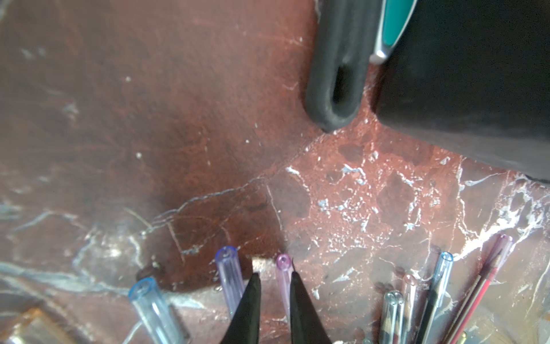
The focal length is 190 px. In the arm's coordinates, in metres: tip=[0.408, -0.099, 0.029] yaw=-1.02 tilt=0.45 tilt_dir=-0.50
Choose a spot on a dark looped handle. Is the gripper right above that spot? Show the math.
Dark looped handle: pixel (348, 25)
Where the gripper would land: (268, 267)
Offset right in the image ≈ 0.027 m
Offset up in the image ≈ 0.104 m
Image right, in the arm's axes = (cos(yaw), sin(yaw)) = (cos(-1.02), sin(-1.02)) = (0.523, -0.852)
Image up, in the arm's axes = (-sin(yaw), cos(yaw)) = (0.852, 0.523)
Move = offset right × image right + offset up × image up = 0.027 × (0.523, -0.852) + 0.104 × (0.852, 0.523) = (0.103, 0.031) m
New position = tip + move = (0.408, -0.099) + (0.103, 0.031) = (0.511, -0.068) m
Distance to move = √(0.103² + 0.031²) = 0.108 m
Lined up (within 0.02 m)? 0.108 ≥ 0.02, so no
